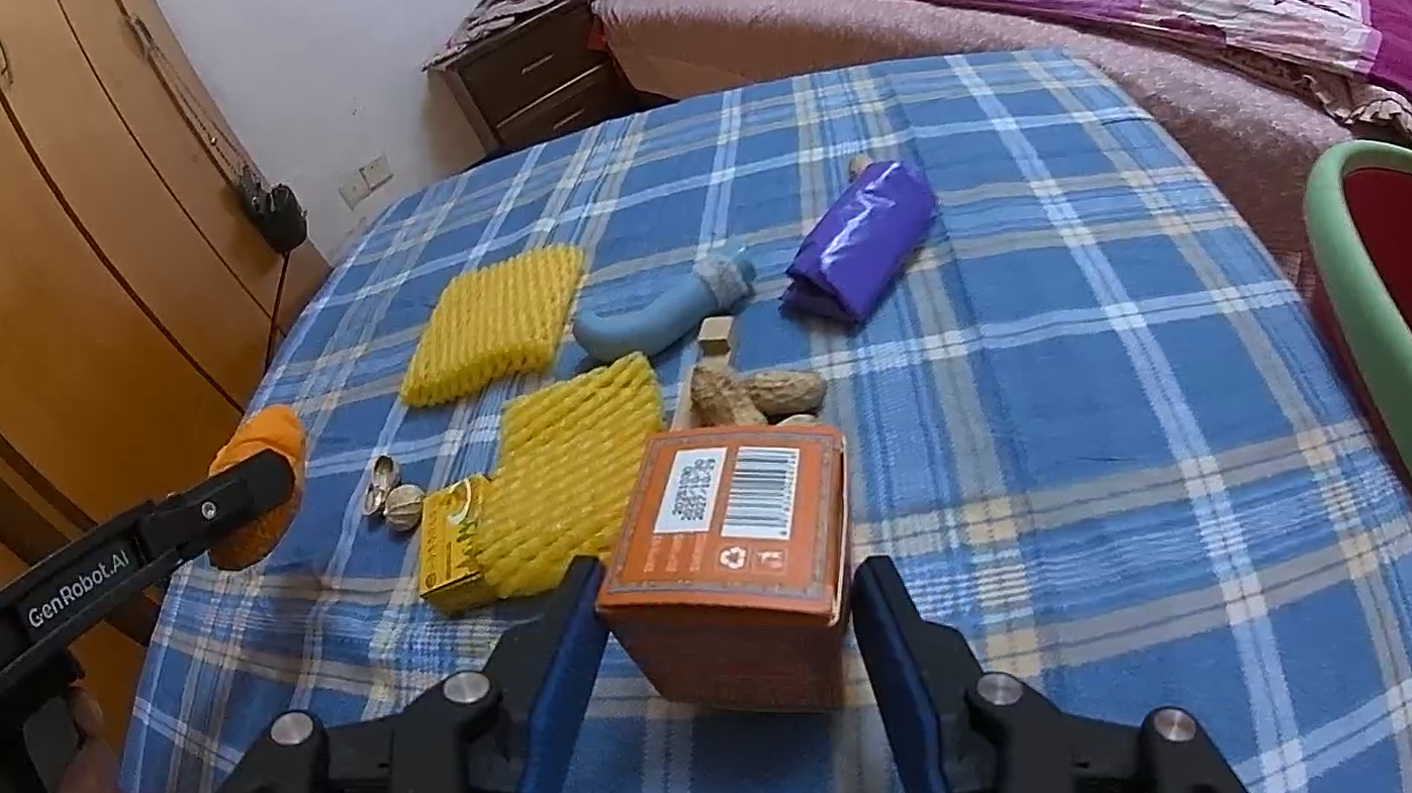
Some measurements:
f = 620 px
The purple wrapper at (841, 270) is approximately 3.4 cm in width.
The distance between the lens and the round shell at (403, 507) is 20.9 cm.
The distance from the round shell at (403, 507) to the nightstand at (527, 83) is 161.2 cm.
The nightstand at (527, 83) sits 145.1 cm from the camera.
